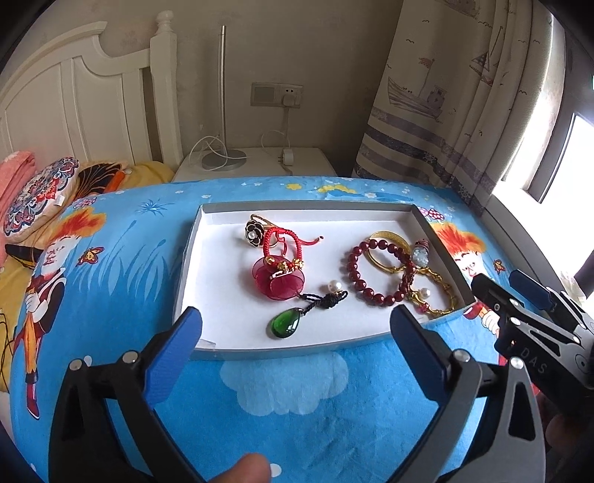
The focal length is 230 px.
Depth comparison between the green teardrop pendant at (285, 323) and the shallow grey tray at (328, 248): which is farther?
The shallow grey tray
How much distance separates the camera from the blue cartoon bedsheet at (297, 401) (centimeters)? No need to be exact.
15 centimeters
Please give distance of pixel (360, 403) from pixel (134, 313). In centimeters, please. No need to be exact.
22 centimeters
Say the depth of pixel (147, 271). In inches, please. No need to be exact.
8 inches
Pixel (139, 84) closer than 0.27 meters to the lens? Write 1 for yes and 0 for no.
0
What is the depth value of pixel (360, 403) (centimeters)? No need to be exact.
15 centimeters
